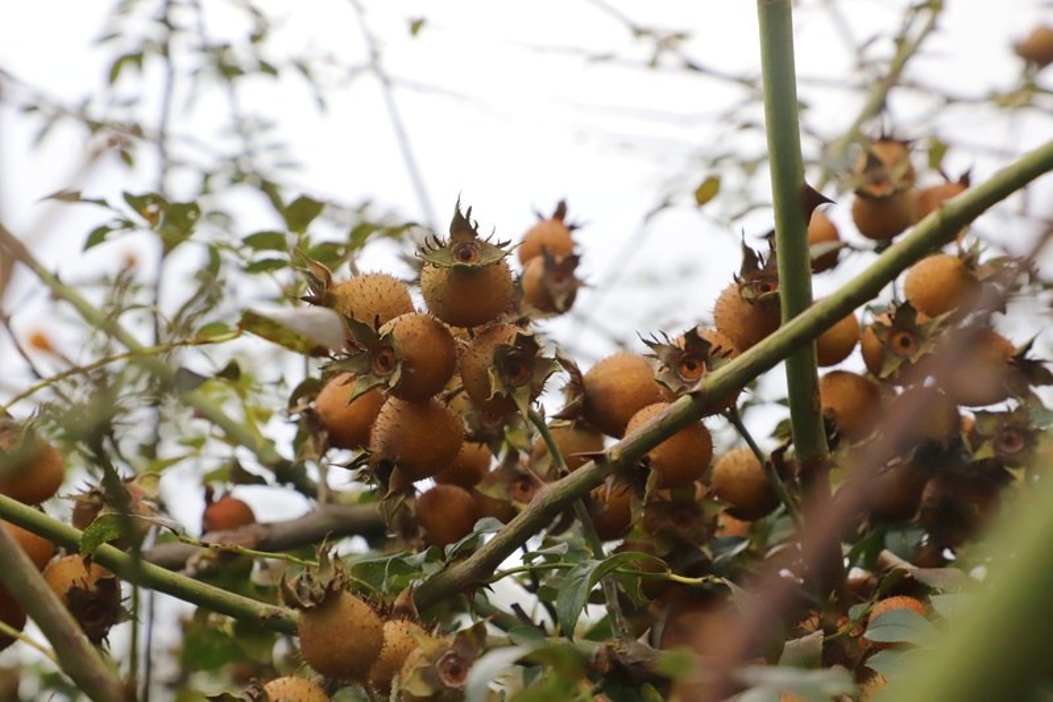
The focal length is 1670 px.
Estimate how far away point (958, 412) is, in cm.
42.6
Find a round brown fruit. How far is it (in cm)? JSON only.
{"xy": [417, 436], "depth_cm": 38.2}
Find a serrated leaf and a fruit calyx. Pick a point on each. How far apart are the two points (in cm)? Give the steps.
Serrated leaf: at (298, 328), depth ≈ 31.5 cm
Fruit calyx: at (463, 245), depth ≈ 37.9 cm
Offset across the image ≈ 3.5 cm
Depth offset = 37.9 - 31.5 = 6.4 cm
Straight-line distance = sqrt(offset across the image^2 + depth offset^2) = sqrt(3.5^2 + 6.4^2) = 7.3 cm
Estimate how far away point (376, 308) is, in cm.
38.8
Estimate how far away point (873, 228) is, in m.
0.478
